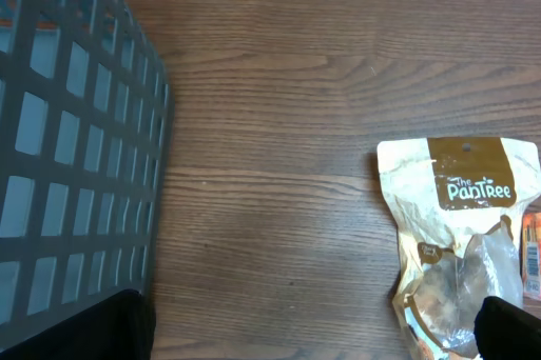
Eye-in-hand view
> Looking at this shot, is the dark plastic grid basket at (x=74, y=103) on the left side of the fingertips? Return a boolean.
true
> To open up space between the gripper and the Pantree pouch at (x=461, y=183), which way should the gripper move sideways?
left
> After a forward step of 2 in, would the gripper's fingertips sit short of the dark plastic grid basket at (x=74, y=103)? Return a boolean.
true
